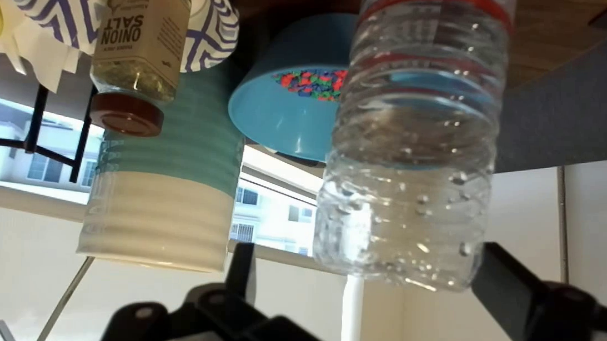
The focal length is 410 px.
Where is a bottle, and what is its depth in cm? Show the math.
Pixel: (405, 192)
Opposite edges: (334, 126), (495, 148)
Apparent size = √((495 - 334)² + (148 - 126)²) = 162 px
Physical size ≈ 6.1 cm
Distance from the camera = focal length × physical size / apparent size = 410 × 6.1 / 162 = 15.4 cm
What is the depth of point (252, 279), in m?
0.14
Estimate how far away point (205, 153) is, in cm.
32.4
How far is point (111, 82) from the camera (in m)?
0.24
